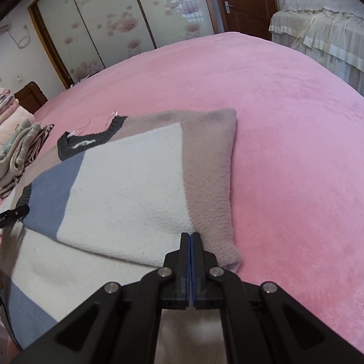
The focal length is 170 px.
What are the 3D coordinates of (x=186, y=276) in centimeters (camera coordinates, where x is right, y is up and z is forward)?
(0.2, -4.6, 7.5)

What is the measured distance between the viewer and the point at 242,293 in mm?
58

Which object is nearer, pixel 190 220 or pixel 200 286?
pixel 200 286

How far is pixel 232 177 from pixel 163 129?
0.357 feet

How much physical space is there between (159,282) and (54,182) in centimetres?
24.1

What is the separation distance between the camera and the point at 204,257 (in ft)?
0.293

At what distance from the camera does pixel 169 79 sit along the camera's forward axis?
0.349 meters

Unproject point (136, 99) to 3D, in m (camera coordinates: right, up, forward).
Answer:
(-0.097, 0.175, 0.324)

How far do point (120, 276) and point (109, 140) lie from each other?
195mm

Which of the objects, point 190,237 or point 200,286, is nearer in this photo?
point 200,286

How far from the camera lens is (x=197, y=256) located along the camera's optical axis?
8.9 cm

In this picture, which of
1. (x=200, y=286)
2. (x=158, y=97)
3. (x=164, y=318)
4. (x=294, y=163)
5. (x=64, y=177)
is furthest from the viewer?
(x=158, y=97)

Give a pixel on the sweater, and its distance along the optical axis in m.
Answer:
(134,182), 0.165 m

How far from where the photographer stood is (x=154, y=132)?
8.17 inches

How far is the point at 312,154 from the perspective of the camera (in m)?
0.134

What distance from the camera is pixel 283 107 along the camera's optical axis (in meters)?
0.184

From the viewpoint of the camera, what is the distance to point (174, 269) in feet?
0.267

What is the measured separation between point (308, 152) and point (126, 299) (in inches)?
7.48
